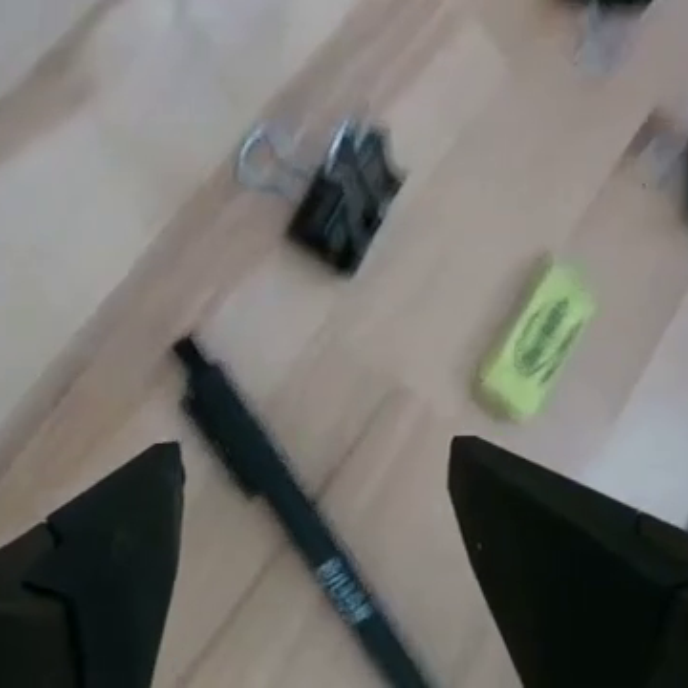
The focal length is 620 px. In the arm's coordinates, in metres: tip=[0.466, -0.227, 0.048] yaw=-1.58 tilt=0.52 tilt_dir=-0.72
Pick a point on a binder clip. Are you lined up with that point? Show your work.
Binder clip: pixel (343, 188)
Where the gripper would land: (228, 434)
Error right in the image ~ 0.033 m
Error up in the image ~ 0.065 m
Image right, in the arm's axes = (cos(yaw), sin(yaw)) = (cos(-1.58), sin(-1.58)) = (-0.009, -1.000)
Image up, in the arm's axes = (-sin(yaw), cos(yaw)) = (1.000, -0.009)
Move = error right * image right + error up * image up = 0.033 * (-0.009, -1.000) + 0.065 * (1.000, -0.009) = (0.065, -0.034) m
New position = tip + move = (0.466, -0.227) + (0.065, -0.034) = (0.531, -0.261) m
Distance to move = sqrt(0.065**2 + (-0.034)**2) = 0.073 m
Lined up (within 0.02 m)? 0.073 >= 0.02, so no
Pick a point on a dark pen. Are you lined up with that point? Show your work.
Dark pen: pixel (279, 507)
Where the gripper would land: (228, 434)
Error right in the image ~ 0.013 m
Error up in the image ~ -0.019 m
Image right, in the arm's axes = (cos(yaw), sin(yaw)) = (cos(-1.58), sin(-1.58)) = (-0.009, -1.000)
Image up, in the arm's axes = (-sin(yaw), cos(yaw)) = (1.000, -0.009)
Move = error right * image right + error up * image up = 0.013 * (-0.009, -1.000) + (-0.019) * (1.000, -0.009) = (-0.019, -0.013) m
New position = tip + move = (0.466, -0.227) + (-0.019, -0.013) = (0.447, -0.240) m
Distance to move = sqrt((-0.019)**2 + (-0.013)**2) = 0.023 m
Lined up (within 0.02 m)? 0.023 >= 0.02, so no
